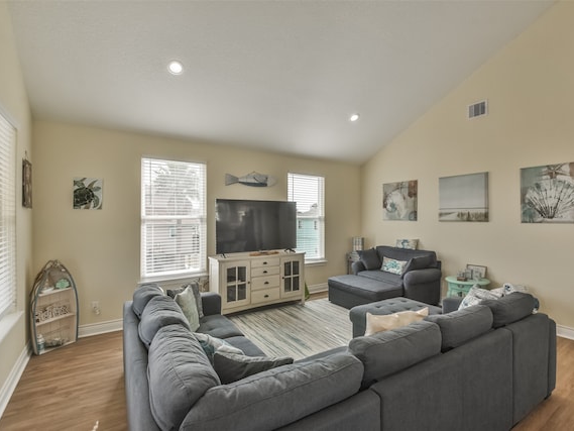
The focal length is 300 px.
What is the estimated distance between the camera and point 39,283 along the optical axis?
10.5 ft

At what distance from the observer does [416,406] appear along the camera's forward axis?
54.5 inches

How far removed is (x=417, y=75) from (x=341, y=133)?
135 cm

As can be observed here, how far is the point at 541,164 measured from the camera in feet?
11.9

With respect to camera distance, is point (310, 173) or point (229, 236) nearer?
point (229, 236)

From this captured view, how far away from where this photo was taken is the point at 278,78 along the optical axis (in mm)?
3469

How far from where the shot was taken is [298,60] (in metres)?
3.27

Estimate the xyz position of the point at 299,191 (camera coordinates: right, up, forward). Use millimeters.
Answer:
(228, 441, 5445)

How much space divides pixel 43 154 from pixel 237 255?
2.60 metres

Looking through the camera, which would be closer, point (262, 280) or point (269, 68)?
point (269, 68)

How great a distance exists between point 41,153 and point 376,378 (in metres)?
4.06

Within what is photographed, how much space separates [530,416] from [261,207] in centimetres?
374

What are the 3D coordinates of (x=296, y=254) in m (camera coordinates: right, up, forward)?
(0.15, -0.63, 4.79)

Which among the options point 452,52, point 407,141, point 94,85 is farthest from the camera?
point 407,141

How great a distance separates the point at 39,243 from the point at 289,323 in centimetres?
306

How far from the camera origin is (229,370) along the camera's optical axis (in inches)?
52.3

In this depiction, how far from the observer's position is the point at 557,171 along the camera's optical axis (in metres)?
3.48

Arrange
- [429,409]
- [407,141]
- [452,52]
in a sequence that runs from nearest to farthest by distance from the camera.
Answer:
[429,409] < [452,52] < [407,141]

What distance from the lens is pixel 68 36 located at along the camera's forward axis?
2.62 m

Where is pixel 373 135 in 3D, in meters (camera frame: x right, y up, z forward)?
(1.51, 1.38, 5.15)

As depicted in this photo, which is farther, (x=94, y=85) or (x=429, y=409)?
(x=94, y=85)

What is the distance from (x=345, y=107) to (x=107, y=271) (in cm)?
380

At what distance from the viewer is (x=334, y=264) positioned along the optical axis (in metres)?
5.81
